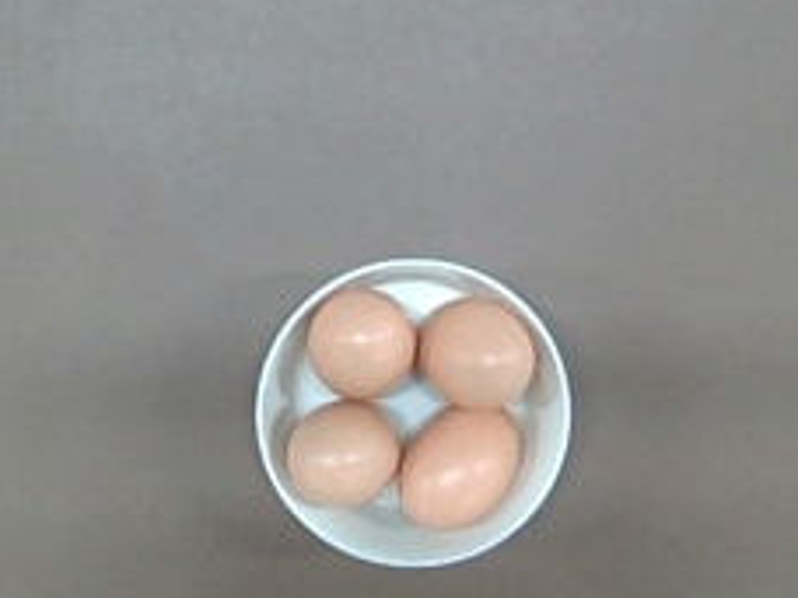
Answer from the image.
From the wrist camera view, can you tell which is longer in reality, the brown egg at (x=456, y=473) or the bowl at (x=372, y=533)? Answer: The bowl.
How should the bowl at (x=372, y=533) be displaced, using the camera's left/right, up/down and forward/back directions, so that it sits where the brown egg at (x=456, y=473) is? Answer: 1.2 inches to the right / 1.0 inches up / 0.7 inches back.
